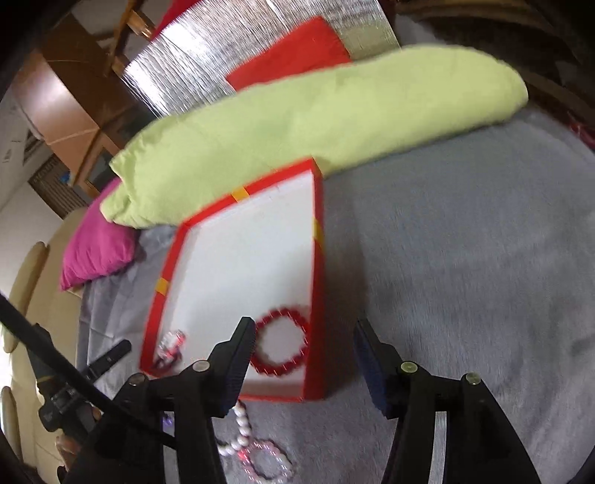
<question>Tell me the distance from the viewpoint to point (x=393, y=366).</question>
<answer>Approx. 7.7cm.</answer>
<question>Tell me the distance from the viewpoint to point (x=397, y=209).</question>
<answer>Approx. 20.0cm.</answer>
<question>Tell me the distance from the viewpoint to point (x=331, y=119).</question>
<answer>Approx. 23.4cm.</answer>
